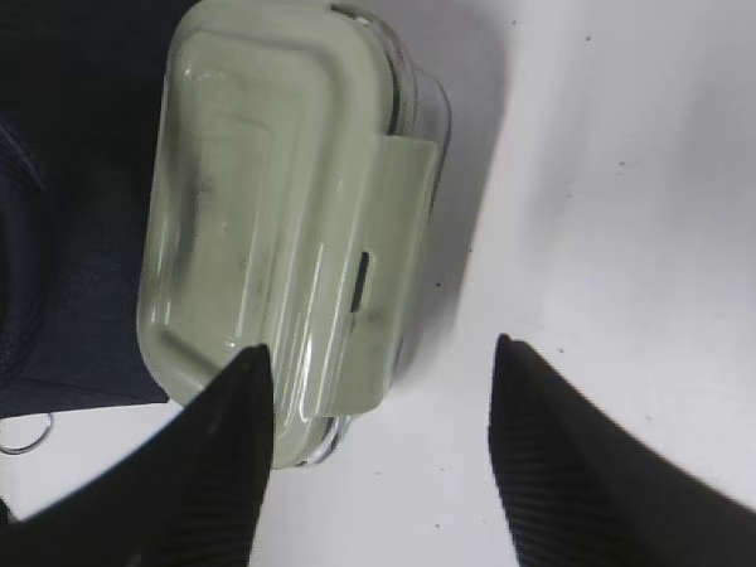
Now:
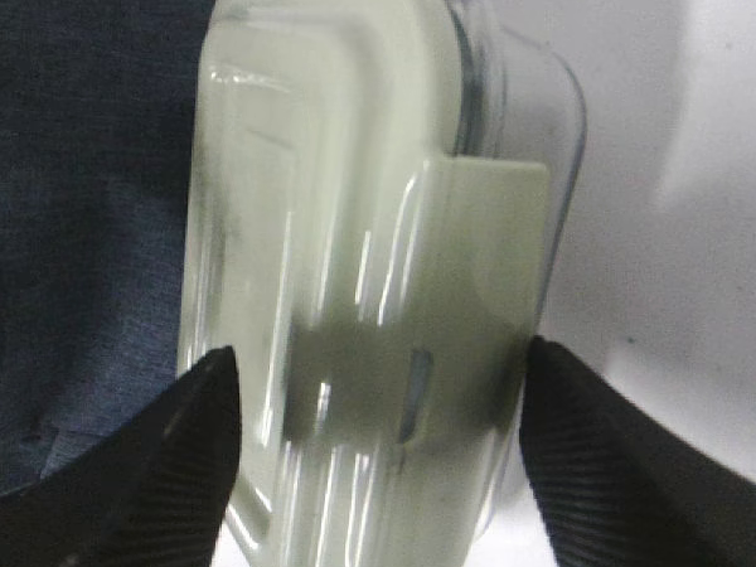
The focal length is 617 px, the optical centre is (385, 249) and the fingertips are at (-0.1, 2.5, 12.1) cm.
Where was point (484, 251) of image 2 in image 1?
[403, 193]
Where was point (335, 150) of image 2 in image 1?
[309, 131]
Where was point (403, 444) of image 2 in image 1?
[354, 313]
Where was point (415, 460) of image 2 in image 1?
[360, 323]
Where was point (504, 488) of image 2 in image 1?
[399, 362]
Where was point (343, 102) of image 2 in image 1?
[315, 100]
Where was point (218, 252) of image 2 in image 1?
[189, 204]
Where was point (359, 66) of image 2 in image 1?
[327, 77]
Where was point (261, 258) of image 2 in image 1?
[235, 207]
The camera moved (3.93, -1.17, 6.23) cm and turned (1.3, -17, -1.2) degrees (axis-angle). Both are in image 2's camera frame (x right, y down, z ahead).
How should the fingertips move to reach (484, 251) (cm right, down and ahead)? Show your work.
In image 1: (403, 193)
Lens distortion: small
With the camera's turn undone = (403, 193) rotated by (-1.3, 17, 1.2) degrees = (594, 207)
Shift in x = 594 − 484 = 110 px
Pixels from centre = 594 − 385 = 209 px
Depth = (focal length × move right − pixels from centre × move ahead) / shift = (617 × 3.93 − 209 × 6.23) / 110 = (2424.81 − 1302.07) / 110 = 1122.74 / 110 = 10.2 cm
Right of the camera = (x − centre x) × depth / focal length = (484 − 385) × 10.2 / 617 = 1.6 cm
Down from the camera = (y − centre y) × depth / focal length = (251 − 249) × 10.2 / 617 = 0.0 cm
From the fingertips = (right, down, depth) − fingertips = (1.6, 0.0, 10.2) − (-0.1, 2.5, 12.1) = (1.7, -2.5, -1.9) cm
If I closed now, would that point be between the fingertips? no
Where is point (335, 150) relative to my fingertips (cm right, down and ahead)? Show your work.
In image 1: (309, 131)
Lens distortion: small
With the camera's turn undone = (309, 131) rotated by (-1.3, 17, 1.2) degrees = (496, 145)
Shift in x = 496 − 335 = 161 px
Pixels from centre = 496 − 385 = 111 px
Depth = (focal length × move right − pixels from centre × move ahead) / shift = (617 × 3.93 − 111 × 6.23) / 161 = (2424.81 − 691.53) / 161 = 1733.28 / 161 = 10.8 cm
Right of the camera = (x − centre x) × depth / focal length = (335 − 385) × 10.8 / 617 = -0.9 cm
Down from the camera = (y − centre y) × depth / focal length = (150 − 249) × 10.8 / 617 = -1.7 cm
From the fingertips = (right, down, depth) − fingertips = (-0.9, -1.7, 10.8) − (-0.1, 2.5, 12.1) = (-0.8, -4.2, -1.3) cm
If I closed now, would that point be between the fingertips? no
